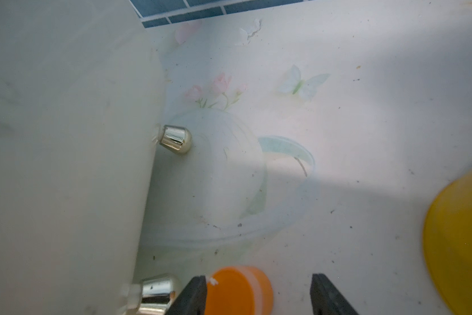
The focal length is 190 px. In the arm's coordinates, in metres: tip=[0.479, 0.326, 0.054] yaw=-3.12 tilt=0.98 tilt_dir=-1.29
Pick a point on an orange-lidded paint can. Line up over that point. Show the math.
Orange-lidded paint can: pixel (237, 301)
Spot straight below the gripper: (270, 282)
Error right in the image ≈ -0.010 m
Error up in the image ≈ -0.008 m
Image right, in the arm's axes = (cos(yaw), sin(yaw)) = (cos(-3.12), sin(-3.12)) = (-1.000, -0.022)
Image up, in the arm's axes = (-sin(yaw), cos(yaw)) = (0.022, -1.000)
Move = error right × image right + error up × image up = -0.010 × (-1.000, -0.022) + (-0.008) × (0.022, -1.000) = (0.010, 0.008) m
Goal = tip + move = (0.479, 0.326) + (0.010, 0.008) = (0.489, 0.334) m
Distance to move = √(0.010² + 0.008²) = 0.013 m
Lined up to begin with (within 0.02 m)? 0.013 < 0.02, so yes
